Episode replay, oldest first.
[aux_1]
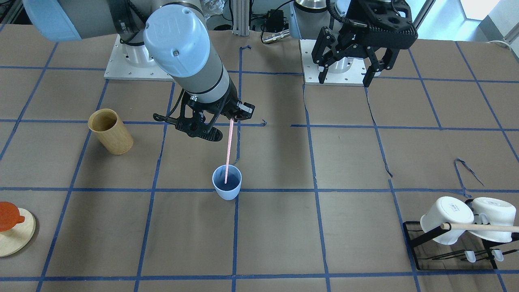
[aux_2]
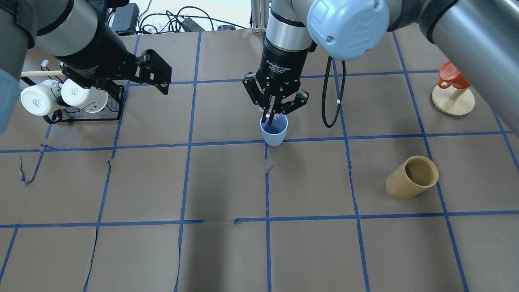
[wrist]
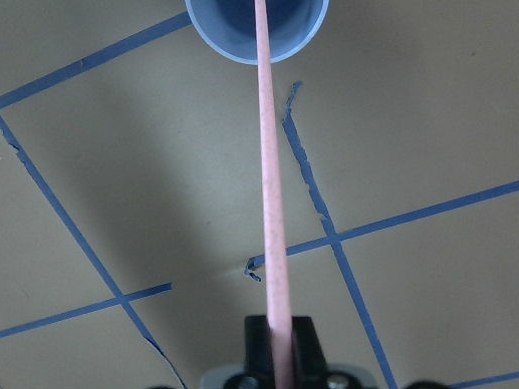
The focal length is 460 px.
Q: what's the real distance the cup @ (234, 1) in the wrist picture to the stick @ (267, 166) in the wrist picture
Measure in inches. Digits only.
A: 7.5
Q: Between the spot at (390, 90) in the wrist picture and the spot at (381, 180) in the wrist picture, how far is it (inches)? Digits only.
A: 3.3
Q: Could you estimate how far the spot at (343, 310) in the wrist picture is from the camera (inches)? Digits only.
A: 19.5
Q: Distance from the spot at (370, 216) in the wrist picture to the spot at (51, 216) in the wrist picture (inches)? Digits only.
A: 12.2
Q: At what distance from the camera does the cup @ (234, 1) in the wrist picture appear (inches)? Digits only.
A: 13.0
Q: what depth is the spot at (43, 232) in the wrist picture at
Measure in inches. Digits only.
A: 18.4
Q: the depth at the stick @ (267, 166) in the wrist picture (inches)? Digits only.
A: 7.7
